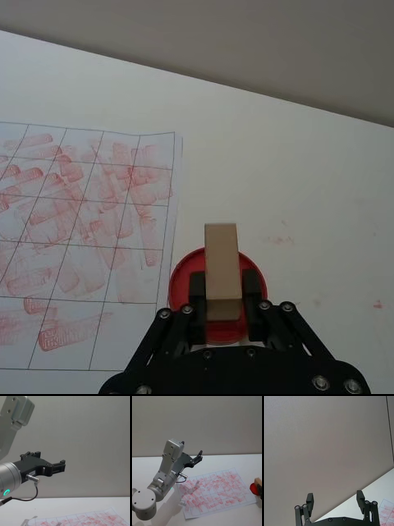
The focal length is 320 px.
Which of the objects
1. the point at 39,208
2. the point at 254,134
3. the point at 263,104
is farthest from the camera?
the point at 263,104

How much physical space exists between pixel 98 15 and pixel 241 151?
0.23m

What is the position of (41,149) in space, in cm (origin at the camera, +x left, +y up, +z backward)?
(13.3, 4.1, -28.3)

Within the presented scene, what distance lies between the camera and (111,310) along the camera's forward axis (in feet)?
0.68

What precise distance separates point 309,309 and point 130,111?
237 mm

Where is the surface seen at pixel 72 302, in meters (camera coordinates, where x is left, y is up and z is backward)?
(0.078, -0.067, -0.208)

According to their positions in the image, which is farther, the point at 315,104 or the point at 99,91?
the point at 315,104

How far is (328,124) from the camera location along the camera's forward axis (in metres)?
0.33

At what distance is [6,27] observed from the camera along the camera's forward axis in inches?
16.07

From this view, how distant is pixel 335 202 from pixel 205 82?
18.8cm

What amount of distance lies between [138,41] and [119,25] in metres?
0.03

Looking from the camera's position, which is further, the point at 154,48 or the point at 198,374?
the point at 154,48

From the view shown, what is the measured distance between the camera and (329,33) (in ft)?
0.99

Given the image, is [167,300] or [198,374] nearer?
[198,374]

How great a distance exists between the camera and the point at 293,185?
11.11 inches

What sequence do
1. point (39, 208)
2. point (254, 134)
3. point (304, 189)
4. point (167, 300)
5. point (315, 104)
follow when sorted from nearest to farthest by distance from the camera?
point (167, 300) < point (39, 208) < point (304, 189) < point (254, 134) < point (315, 104)

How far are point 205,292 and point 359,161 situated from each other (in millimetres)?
225

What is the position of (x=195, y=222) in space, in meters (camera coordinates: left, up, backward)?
(0.001, -0.020, -0.253)

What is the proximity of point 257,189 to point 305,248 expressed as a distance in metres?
0.06

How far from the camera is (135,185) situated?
0.27 m

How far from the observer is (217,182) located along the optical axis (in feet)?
0.92

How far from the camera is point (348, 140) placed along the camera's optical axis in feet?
1.04

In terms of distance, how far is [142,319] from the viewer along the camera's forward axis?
0.20 metres
